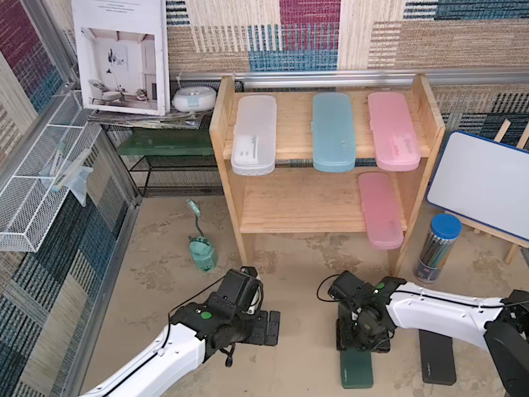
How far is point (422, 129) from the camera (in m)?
0.737
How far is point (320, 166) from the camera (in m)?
0.666
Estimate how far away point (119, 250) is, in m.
1.172
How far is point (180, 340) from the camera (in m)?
0.545
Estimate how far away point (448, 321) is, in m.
0.551
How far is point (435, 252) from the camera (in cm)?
92.6
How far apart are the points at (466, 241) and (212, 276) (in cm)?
71.5
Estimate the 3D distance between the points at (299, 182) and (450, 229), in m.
0.368
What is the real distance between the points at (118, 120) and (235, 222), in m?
0.319
